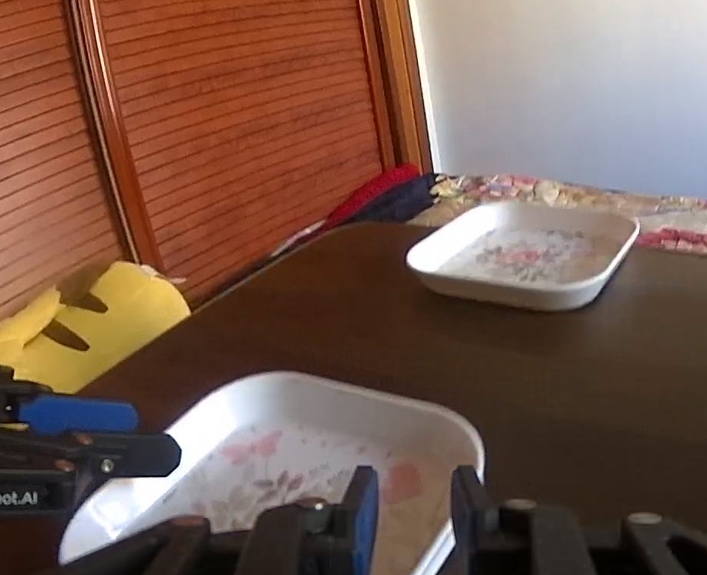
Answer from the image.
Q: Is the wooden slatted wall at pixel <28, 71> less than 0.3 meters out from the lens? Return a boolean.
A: False
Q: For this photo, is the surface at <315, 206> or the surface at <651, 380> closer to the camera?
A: The surface at <651, 380>.
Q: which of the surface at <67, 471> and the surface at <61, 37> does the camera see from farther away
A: The surface at <61, 37>.
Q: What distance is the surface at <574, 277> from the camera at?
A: 0.357 meters.
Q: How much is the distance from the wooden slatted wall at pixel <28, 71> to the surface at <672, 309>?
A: 0.872 meters.
